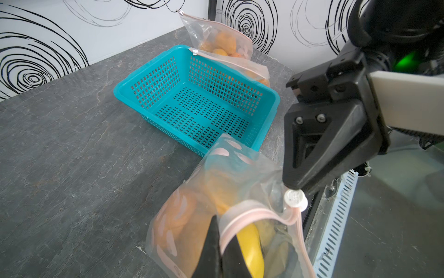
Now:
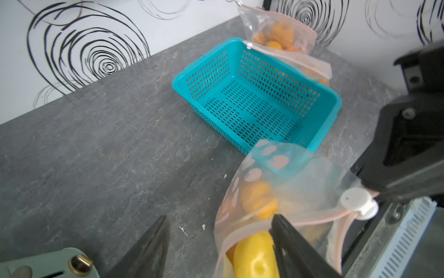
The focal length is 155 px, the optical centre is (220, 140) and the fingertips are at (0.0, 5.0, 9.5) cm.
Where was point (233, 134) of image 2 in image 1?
[188, 138]
